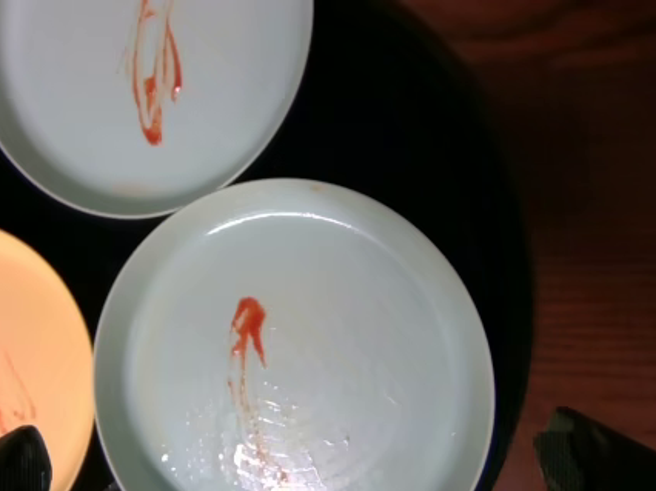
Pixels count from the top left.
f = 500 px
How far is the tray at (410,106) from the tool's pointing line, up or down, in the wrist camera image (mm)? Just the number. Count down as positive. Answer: -46
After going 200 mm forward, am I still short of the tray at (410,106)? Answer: No
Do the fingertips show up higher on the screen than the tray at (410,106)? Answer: No
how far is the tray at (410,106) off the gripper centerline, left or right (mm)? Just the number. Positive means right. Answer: 59
